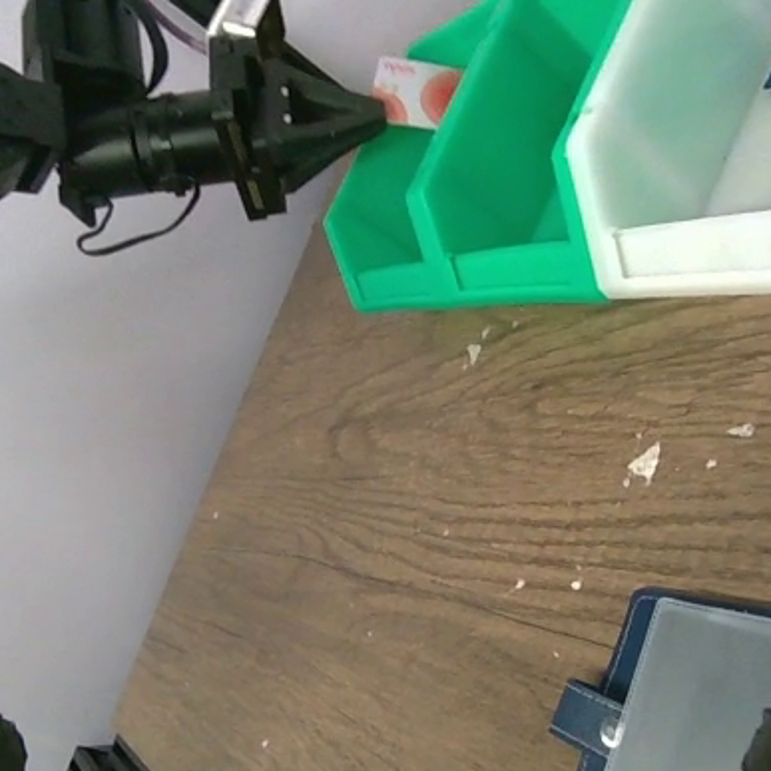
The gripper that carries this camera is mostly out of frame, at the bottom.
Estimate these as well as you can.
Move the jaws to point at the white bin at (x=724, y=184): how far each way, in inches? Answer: right by 6.0; up by 1.8
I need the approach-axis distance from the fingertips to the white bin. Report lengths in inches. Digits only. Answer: 11.7
